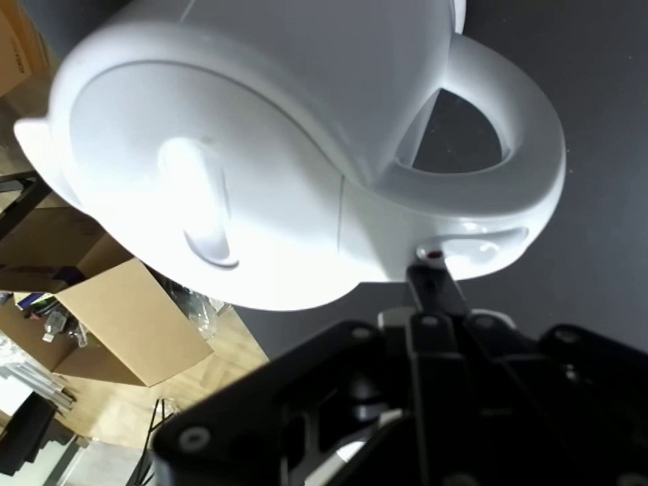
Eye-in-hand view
Which of pixel (55, 46) and the red-marked switch at (435, 255) is the camera farther from?
Pixel (55, 46).

Find the depth of pixel (68, 451). Don't use digits.
Four thousand three hundred two millimetres.

I need the actual distance from the red-marked switch at (435, 255) to pixel (55, 46), not the on-screen one. Don't use digits.
Three hundred sixty-two millimetres.

From the camera, how far is pixel (453, 61)? Don't use digits.
Two hundred ten millimetres.

Measure how far pixel (534, 52) and pixel (453, 61) are from each other. Don't use digits.
Ninety-six millimetres.

Find the difference in distance from the camera, pixel (52, 376) versus pixel (191, 334). Don't use digits.
One thousand six hundred twenty-two millimetres.

Which of pixel (447, 358) and pixel (534, 52) is at the greater distance from the camera?
Pixel (534, 52).

